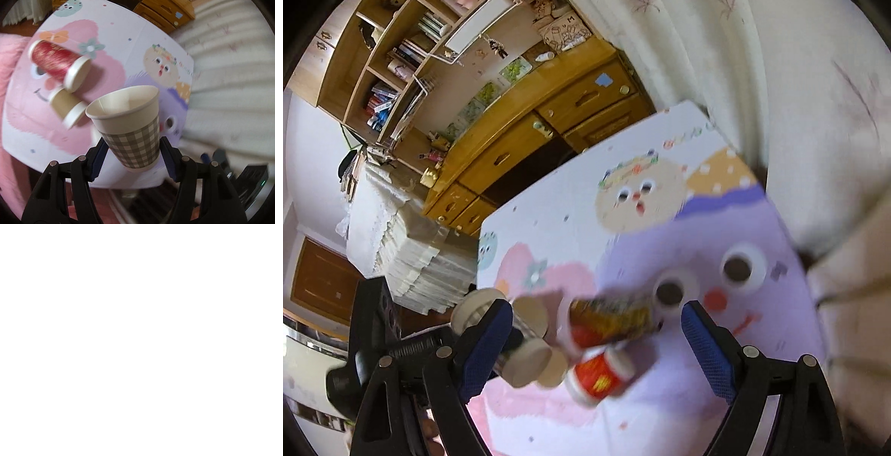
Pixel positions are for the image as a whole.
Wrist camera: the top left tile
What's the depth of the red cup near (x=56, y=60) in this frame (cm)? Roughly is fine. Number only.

15

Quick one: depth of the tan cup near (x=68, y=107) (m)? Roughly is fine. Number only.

0.18

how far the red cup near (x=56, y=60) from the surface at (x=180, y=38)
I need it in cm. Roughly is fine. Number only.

95

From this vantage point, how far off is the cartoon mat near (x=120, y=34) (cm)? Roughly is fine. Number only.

30

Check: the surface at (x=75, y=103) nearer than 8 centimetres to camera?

no

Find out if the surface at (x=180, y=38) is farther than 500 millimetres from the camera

yes

